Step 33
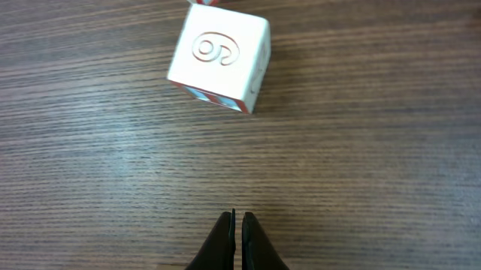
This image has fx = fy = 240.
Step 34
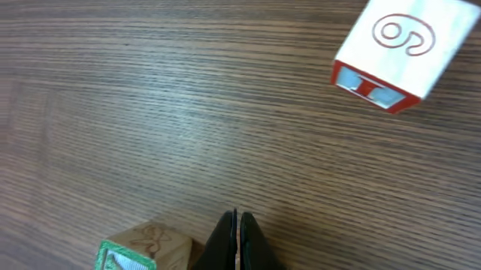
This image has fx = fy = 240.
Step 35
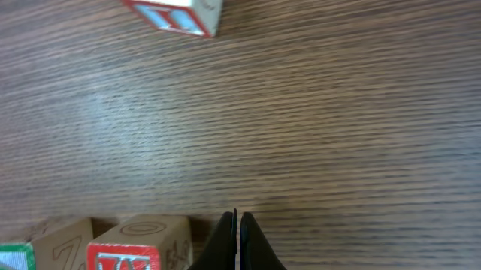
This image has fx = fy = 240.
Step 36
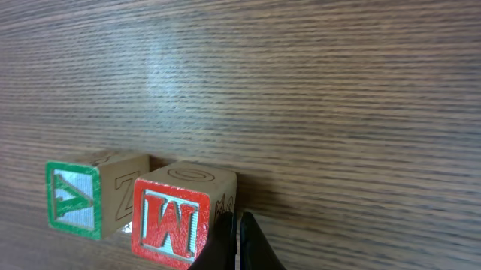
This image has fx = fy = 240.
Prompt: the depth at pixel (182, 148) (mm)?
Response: 114

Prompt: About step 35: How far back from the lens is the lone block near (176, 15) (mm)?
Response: 91

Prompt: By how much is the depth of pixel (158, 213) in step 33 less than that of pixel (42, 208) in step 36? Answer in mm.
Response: 31

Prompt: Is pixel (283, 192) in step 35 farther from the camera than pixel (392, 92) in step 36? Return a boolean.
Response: true

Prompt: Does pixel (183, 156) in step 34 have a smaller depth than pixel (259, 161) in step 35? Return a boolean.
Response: false

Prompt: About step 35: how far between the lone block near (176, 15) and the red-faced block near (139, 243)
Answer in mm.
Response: 85

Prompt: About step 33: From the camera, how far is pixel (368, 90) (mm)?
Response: 106

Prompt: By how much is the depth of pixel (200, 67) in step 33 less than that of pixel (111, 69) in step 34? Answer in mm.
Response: 61

